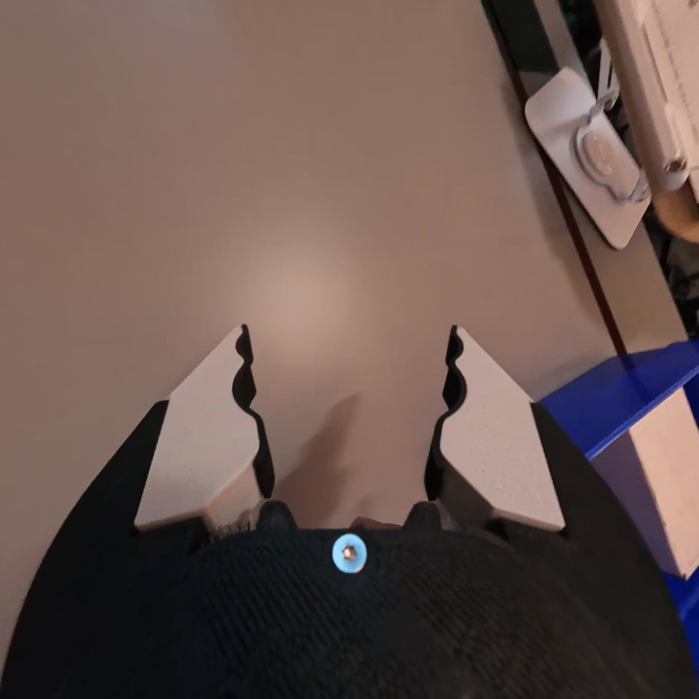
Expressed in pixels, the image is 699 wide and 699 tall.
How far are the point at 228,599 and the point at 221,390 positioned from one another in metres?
0.056

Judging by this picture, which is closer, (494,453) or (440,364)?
(494,453)

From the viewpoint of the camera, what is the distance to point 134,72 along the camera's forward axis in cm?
19.9

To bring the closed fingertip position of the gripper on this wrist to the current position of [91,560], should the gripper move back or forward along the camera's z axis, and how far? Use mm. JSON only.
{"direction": "back", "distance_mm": 101}

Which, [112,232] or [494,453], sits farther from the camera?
[112,232]

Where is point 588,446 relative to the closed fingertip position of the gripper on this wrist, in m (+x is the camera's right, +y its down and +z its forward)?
(0.134, 0.069, 0.012)

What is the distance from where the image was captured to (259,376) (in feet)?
0.654

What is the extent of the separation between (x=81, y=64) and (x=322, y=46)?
0.186m

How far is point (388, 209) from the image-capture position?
0.261 meters

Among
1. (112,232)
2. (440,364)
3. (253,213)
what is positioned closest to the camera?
(112,232)

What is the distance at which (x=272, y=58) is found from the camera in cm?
24.0

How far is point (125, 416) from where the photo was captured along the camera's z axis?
0.169 meters

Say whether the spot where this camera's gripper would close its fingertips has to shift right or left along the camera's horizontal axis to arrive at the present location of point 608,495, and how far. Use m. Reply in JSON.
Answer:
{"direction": "right", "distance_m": 0.056}

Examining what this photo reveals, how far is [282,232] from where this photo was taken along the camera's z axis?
0.726 ft

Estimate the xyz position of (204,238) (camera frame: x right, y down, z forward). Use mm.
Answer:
(-99, -76, 200)

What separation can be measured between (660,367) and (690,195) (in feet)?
0.508

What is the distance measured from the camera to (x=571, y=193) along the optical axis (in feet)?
1.221

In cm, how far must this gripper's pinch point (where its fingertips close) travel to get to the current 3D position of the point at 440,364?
13.4

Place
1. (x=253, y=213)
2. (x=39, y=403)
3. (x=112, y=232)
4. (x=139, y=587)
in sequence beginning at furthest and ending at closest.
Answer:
(x=253, y=213), (x=112, y=232), (x=39, y=403), (x=139, y=587)

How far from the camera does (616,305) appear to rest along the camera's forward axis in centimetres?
37.0

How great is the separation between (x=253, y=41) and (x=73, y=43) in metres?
0.122

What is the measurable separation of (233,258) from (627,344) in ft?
1.510

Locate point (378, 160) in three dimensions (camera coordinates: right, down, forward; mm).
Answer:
(27, -171, 265)

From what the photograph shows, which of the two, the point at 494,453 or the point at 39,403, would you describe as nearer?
the point at 494,453

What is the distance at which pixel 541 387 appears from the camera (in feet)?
0.981

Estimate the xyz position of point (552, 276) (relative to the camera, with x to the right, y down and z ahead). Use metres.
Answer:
(0.229, -0.083, 0.332)

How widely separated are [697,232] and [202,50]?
1.426 ft
